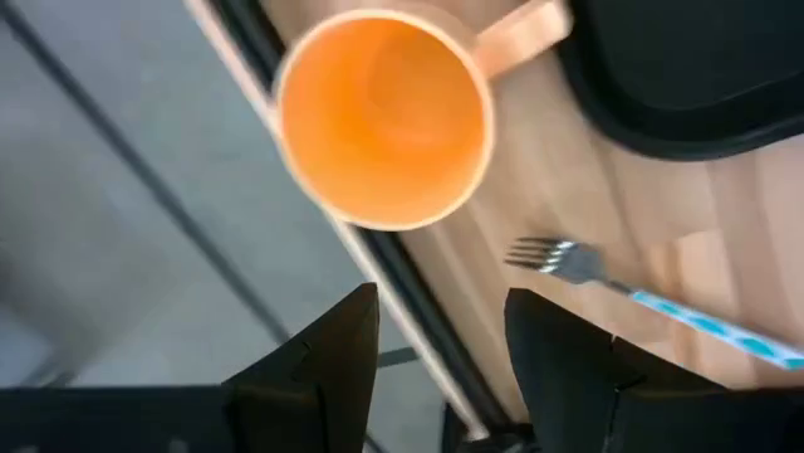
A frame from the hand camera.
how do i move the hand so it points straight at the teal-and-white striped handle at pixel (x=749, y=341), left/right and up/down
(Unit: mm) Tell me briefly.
Move 216 millimetres right and 104 millimetres down.
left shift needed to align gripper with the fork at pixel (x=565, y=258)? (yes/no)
No.
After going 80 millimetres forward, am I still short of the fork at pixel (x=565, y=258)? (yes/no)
Yes.
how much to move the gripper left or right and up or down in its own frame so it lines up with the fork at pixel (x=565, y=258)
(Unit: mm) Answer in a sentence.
It's 93 millimetres right and 52 millimetres down in the gripper's frame.
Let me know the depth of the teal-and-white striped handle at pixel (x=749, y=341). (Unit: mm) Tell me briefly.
Close to 265 millimetres.
